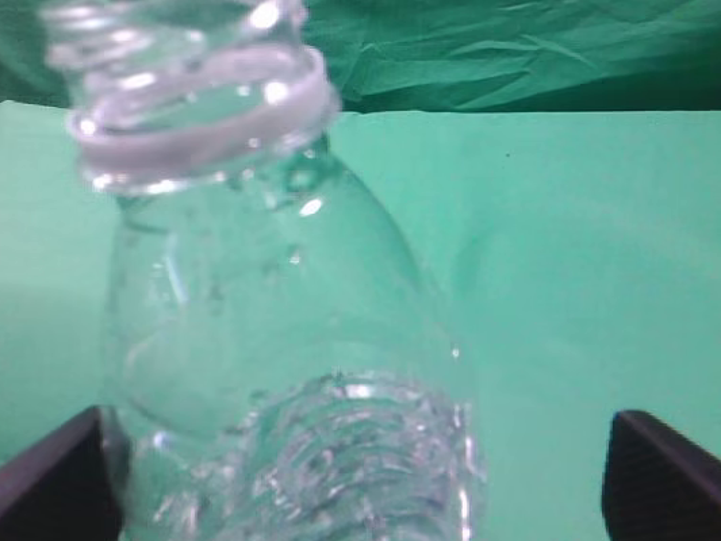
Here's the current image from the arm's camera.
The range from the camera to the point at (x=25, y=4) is 68.3 centimetres.
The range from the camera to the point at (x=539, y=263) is 32.6 centimetres.
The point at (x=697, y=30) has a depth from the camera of 40.7 centimetres.
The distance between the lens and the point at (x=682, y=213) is 32.9 centimetres.
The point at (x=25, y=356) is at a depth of 36.2 centimetres.
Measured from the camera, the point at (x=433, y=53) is 51.5 centimetres away.
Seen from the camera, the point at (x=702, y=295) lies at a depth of 27.9 centimetres.
